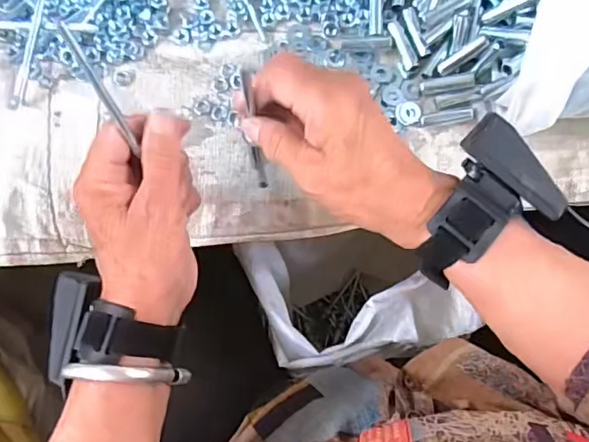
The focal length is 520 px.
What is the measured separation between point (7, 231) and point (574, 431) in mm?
414

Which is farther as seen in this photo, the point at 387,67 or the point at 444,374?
the point at 387,67

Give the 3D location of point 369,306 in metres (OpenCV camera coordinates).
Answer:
(0.073, 0.083, 0.494)

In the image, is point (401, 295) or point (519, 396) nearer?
point (519, 396)

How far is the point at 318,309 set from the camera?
84.1 cm

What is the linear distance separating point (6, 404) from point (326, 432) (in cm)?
36.2

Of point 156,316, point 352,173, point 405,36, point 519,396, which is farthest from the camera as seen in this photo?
point 405,36

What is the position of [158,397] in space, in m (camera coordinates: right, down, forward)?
(-0.085, 0.111, 0.324)

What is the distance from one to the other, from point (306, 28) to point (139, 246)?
25.5 cm

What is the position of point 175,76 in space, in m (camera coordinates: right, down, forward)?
(-0.100, -0.123, 0.462)

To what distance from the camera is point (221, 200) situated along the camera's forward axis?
1.407 feet

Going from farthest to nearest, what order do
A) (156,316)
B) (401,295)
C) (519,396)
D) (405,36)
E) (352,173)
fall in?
(401,295) > (405,36) > (519,396) > (156,316) > (352,173)

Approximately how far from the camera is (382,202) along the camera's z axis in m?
0.290

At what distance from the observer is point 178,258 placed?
0.320 m

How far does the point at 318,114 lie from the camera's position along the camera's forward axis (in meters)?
0.280

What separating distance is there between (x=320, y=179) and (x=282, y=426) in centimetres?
20.5

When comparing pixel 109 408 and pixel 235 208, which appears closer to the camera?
pixel 109 408

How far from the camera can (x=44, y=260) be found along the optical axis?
1.382ft

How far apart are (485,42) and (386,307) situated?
0.251 meters

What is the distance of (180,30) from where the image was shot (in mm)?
465

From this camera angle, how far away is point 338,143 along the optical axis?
0.925ft

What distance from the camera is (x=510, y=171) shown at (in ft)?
0.977

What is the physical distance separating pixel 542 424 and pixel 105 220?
0.888 feet
